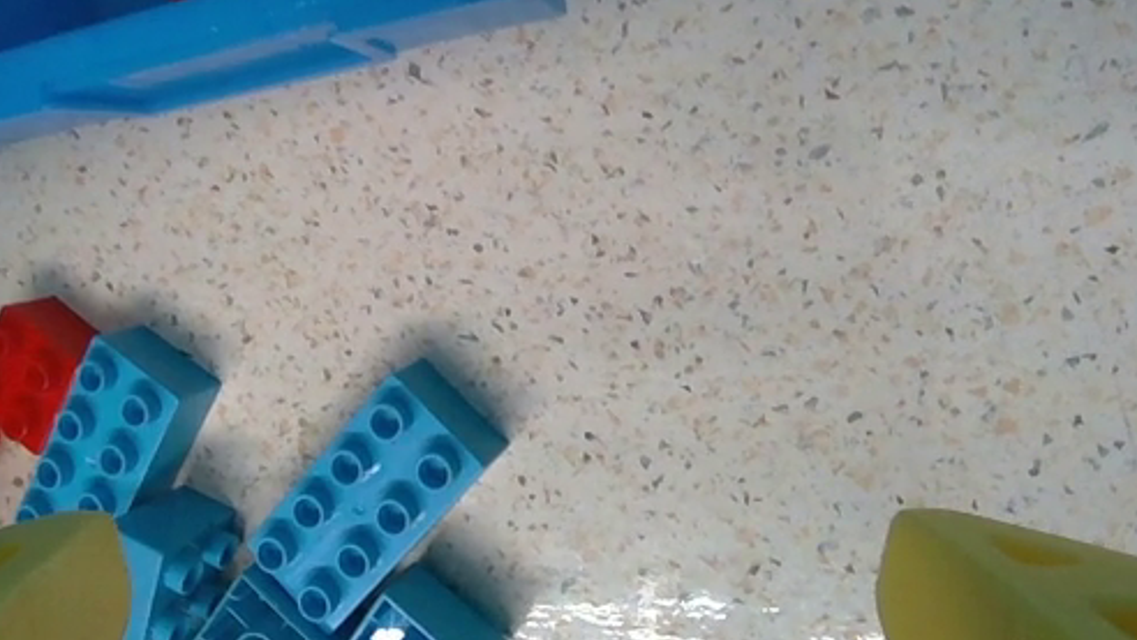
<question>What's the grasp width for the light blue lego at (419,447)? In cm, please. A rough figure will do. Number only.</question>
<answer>3</answer>
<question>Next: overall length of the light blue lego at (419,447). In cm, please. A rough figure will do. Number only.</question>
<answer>7</answer>
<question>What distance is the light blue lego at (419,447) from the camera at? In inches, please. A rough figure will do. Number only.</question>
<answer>8</answer>
